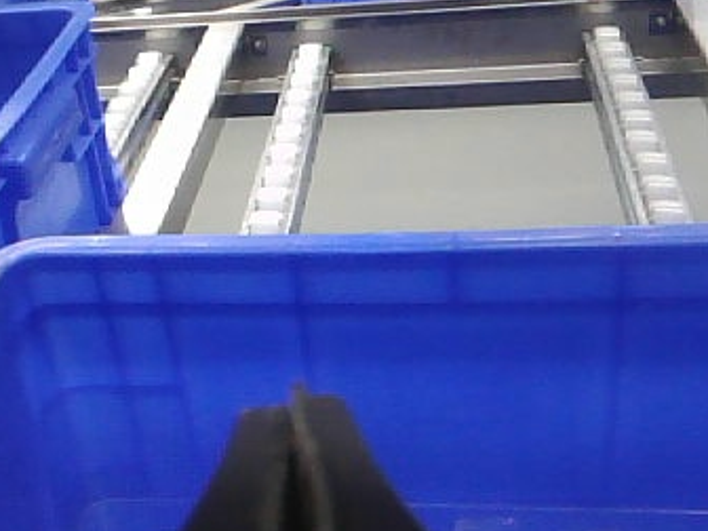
Q1. Is the blue bin at <673, 441> leftward or rightward of the gripper?
A1. right

Q2. How far must you still advance to be level with the blue bin at <673, 441> in centimetres? Number only.
A2. 30.6

